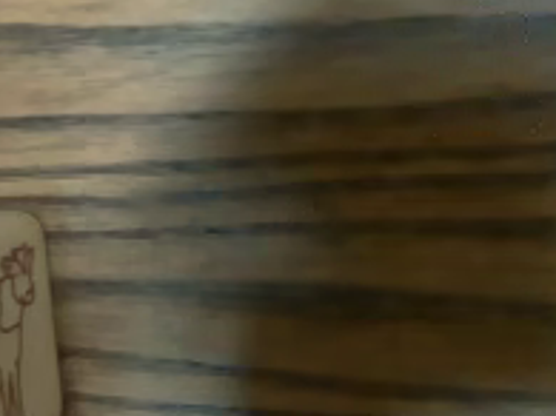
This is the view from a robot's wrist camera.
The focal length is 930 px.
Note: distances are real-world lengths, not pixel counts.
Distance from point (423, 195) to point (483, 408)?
2.6 centimeters
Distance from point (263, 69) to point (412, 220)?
2.4 centimeters
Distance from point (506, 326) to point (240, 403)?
3.3 centimeters
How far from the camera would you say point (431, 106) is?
10.6 centimeters
